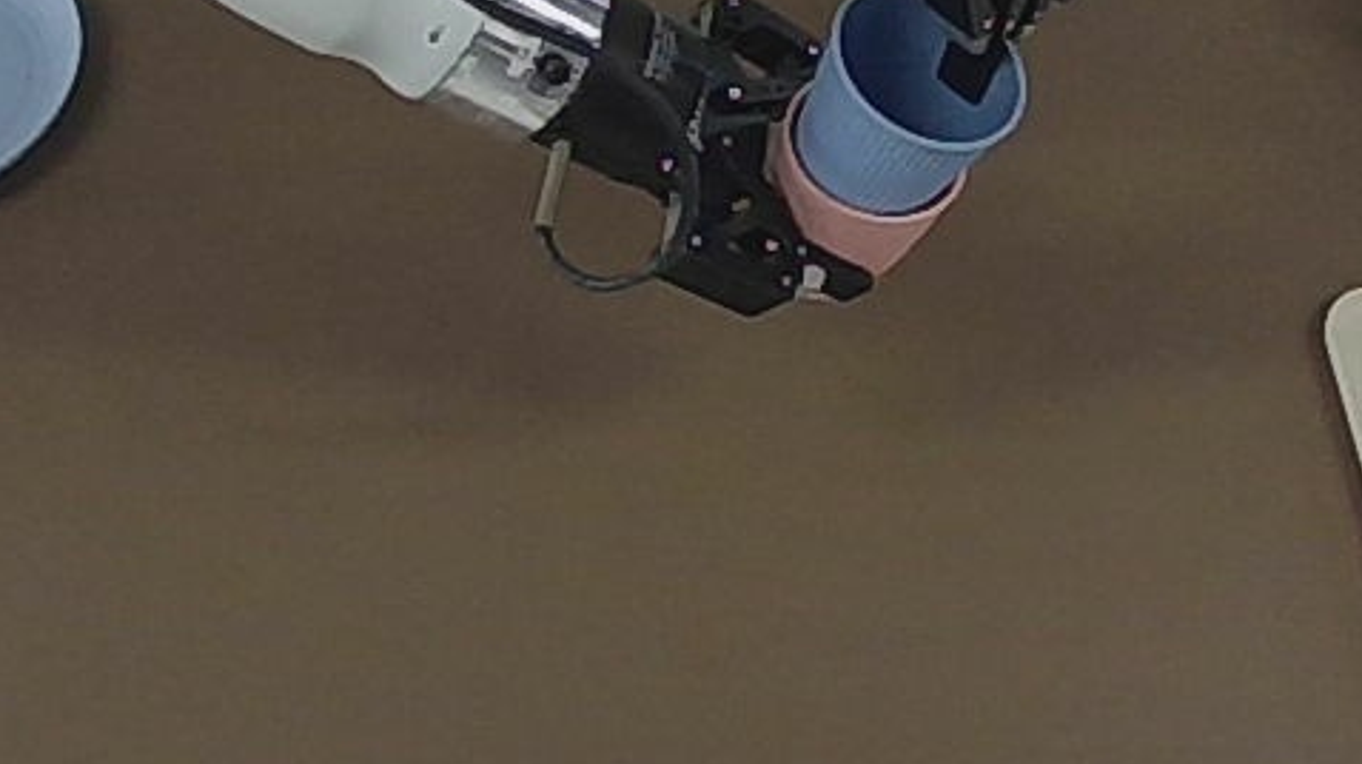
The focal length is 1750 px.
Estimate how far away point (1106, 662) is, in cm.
90.1
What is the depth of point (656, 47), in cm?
71.1
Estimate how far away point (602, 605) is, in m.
0.91
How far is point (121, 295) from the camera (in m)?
1.02
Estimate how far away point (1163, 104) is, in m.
1.11
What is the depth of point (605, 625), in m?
0.91
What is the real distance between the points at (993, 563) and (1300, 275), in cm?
27.1
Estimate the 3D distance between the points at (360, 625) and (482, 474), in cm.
10.4
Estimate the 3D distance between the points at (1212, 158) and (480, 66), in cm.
58.4
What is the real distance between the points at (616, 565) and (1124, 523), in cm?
27.5
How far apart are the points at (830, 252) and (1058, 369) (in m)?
0.30
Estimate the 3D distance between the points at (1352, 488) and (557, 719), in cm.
44.9
